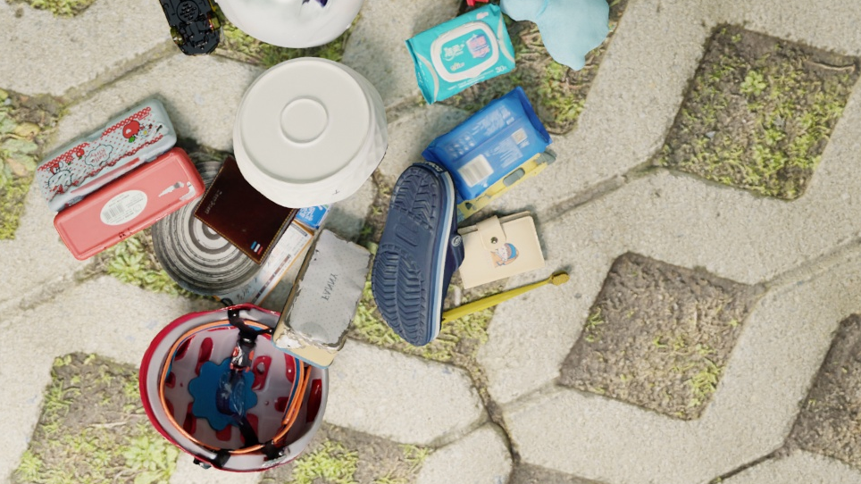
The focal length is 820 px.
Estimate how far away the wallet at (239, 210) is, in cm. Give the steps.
Edges: (211, 184), (280, 237)
Real span across the line of sight ≈ 11.3 cm
Span in pixels = sqrt((280 - 211)^2 + (237 - 184)^2) = 87 px
Depth = focal length * real span / span in pixels = 820 * 11.3 / 87 = 106.5 cm
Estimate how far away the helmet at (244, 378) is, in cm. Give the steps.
Edges: (139, 387), (327, 387)
Real span across the line of sight ≈ 24.4 cm
Span in pixels = 327 - 139 = 188 px
Depth = focal length * real span / span in pixels = 820 * 24.4 / 188 = 106.4 cm
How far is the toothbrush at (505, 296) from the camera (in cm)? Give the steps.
Edges: (441, 319), (569, 274)
Real span across the line of sight ≈ 18.5 cm
Span in pixels = sqrt((569 - 441)^2 + (319 - 274)^2) = 136 px
Depth = focal length * real span / span in pixels = 820 * 18.5 / 136 = 111.5 cm
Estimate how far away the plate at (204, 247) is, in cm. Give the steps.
Edges: (192, 156), (240, 286)
Real span across the line of sight ≈ 18.6 cm
Span in pixels = sqrt((240 - 192)^2 + (286 - 156)^2) = 139 px
Depth = focal length * real span / span in pixels = 820 * 18.6 / 139 = 109.7 cm
